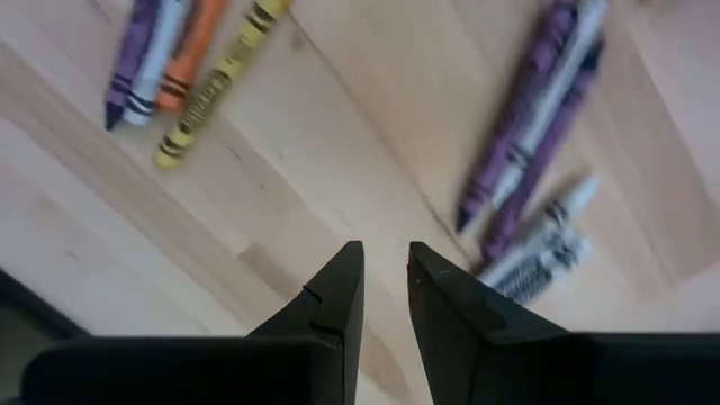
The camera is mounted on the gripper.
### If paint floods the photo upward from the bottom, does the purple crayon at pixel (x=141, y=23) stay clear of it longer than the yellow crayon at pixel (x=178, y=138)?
Yes.

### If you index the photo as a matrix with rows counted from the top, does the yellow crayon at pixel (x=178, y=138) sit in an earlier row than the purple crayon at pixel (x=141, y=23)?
No.

